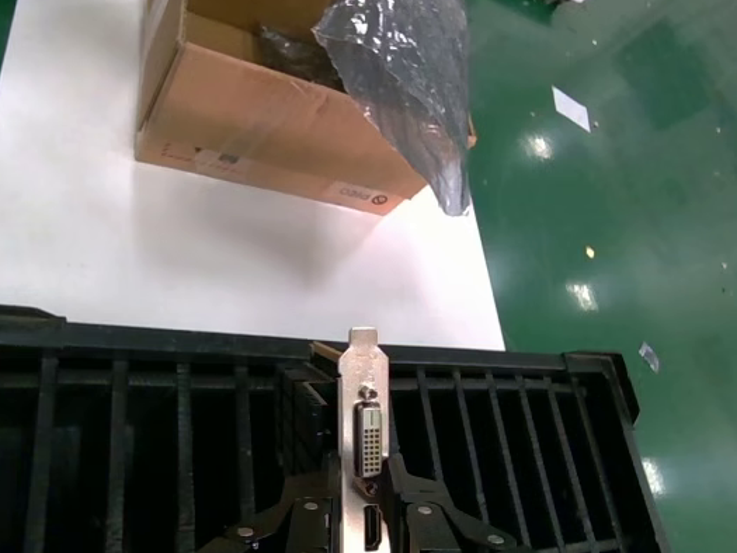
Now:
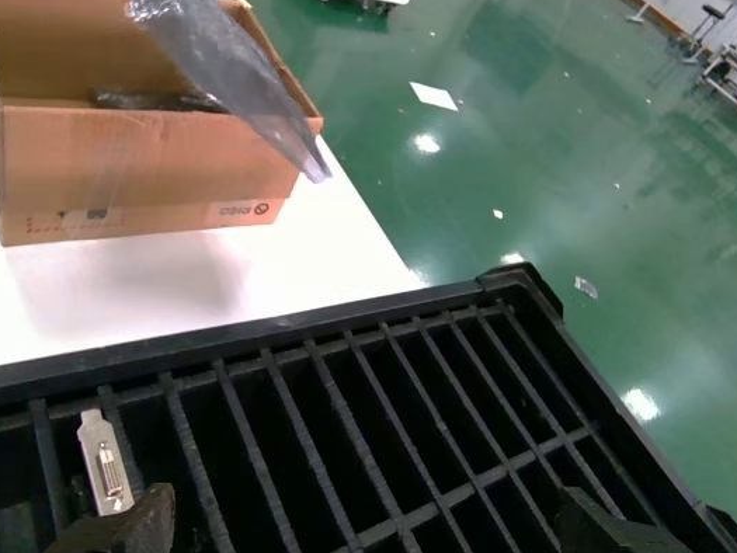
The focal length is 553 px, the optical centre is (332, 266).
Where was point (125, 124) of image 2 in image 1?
[289, 91]
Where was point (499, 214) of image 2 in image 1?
[590, 252]
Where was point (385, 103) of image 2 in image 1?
[518, 99]
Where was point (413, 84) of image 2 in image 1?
[555, 91]
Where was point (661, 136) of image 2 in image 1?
out of view
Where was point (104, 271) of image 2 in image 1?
[216, 215]
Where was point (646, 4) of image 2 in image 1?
out of view
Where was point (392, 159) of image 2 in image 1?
[506, 162]
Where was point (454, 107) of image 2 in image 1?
[587, 127]
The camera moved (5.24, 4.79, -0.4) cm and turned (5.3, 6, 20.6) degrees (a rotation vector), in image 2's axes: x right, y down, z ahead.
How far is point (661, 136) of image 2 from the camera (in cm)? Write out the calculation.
In image 1: out of view, so can't triangulate
Estimated depth ≈ 411.9 cm
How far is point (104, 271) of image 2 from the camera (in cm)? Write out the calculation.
In image 1: (216, 215)
Lens distortion: small
Without the rotation = (216, 215) rotated by (-5.3, -6, -20.6) degrees = (154, 320)
Parallax in x = 154 - 104 = 50 px
Pixels from centre = 154 - 332 = -178 px
Depth = (focal length · move right - pixels from centre · move ahead) / parallax = (553 · 5.24 - (-178) · (-0.4)) / 50 = (2897.72 - 71.2) / 50 = 2826.52 / 50 = 56.5 cm
